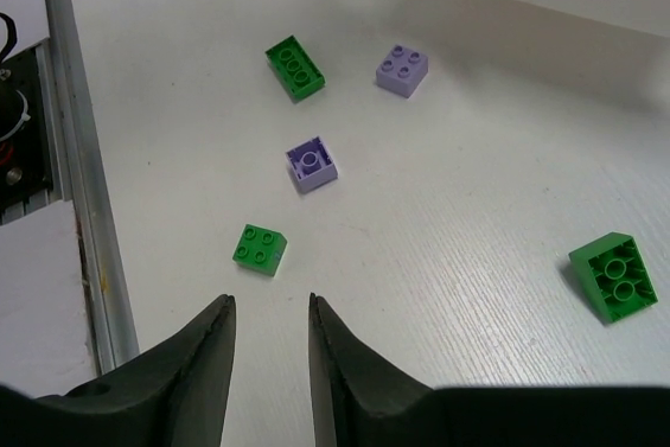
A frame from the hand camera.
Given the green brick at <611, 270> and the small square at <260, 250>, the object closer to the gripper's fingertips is the small square.
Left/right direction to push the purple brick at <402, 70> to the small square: left.
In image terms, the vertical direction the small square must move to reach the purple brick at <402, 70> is up.
